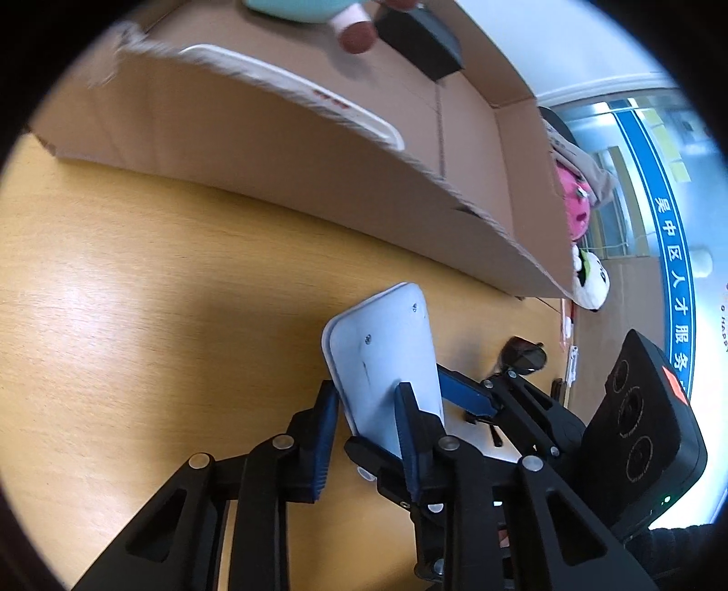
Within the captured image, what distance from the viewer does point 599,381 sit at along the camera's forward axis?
0.585m

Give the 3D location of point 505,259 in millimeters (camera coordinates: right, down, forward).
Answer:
(80, -32, 145)

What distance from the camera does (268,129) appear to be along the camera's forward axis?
2.16 inches

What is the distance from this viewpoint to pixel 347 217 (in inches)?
4.96

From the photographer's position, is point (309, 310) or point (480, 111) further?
point (480, 111)

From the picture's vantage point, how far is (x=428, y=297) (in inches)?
7.63

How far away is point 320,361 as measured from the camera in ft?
0.450

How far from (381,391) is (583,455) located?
11.7cm

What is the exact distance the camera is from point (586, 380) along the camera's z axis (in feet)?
2.019

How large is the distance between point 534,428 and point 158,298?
19.7 cm

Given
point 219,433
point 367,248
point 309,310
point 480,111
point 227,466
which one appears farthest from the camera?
point 480,111

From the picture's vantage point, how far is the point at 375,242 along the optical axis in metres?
0.163

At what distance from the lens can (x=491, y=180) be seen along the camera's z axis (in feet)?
0.911

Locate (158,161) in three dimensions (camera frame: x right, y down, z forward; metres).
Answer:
(-0.075, -0.056, 0.069)

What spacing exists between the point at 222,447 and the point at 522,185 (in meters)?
0.415

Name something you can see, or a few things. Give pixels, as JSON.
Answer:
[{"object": "white phone case", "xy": [291, 86]}]

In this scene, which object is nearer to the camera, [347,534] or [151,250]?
[151,250]

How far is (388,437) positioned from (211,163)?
0.133 meters
